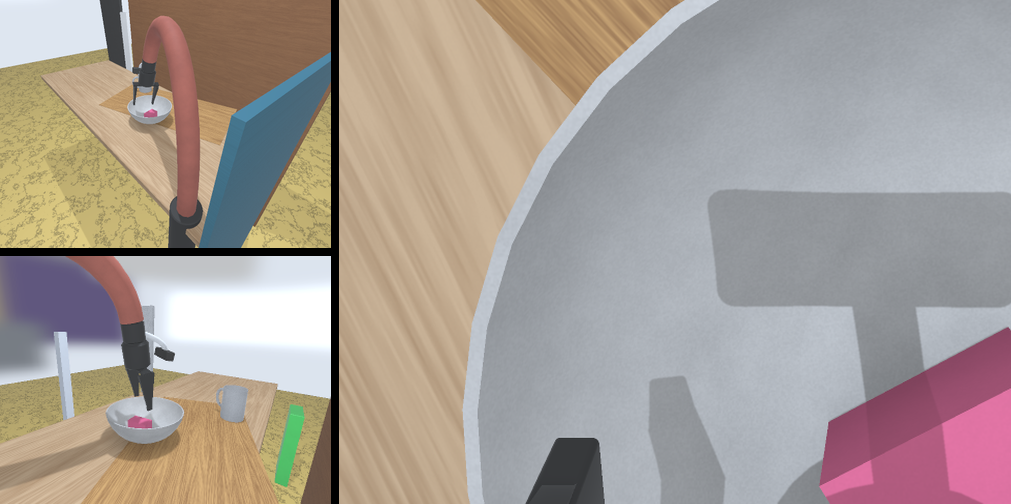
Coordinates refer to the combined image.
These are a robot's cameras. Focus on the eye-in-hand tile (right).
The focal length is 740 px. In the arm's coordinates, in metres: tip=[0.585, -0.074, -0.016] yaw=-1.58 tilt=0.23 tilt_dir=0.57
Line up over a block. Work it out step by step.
Block: at (953, 435)
Where the gripper would land: (846, 347)
Gap right in the picture ≈ 0.024 m
Gap up in the picture ≈ -0.007 m
Picture right, in the arm's axes = (cos(yaw), sin(yaw)) = (cos(-1.58), sin(-1.58)) = (-0.009, -1.000)
Picture up, in the arm's axes = (-sin(yaw), cos(yaw)) = (1.000, -0.009)
Move = gap right × picture right + gap up × picture up = 0.024 × (-0.009, -1.000) + (-0.007) × (1.000, -0.009) = (-0.007, -0.024) m
New position = tip + move = (0.585, -0.074) + (-0.007, -0.024) = (0.578, -0.098) m
Distance to move = √((-0.007)² + (-0.024)²) = 0.025 m
Lined up before the move (within 0.02 m)? 0.025 ≥ 0.02, so no
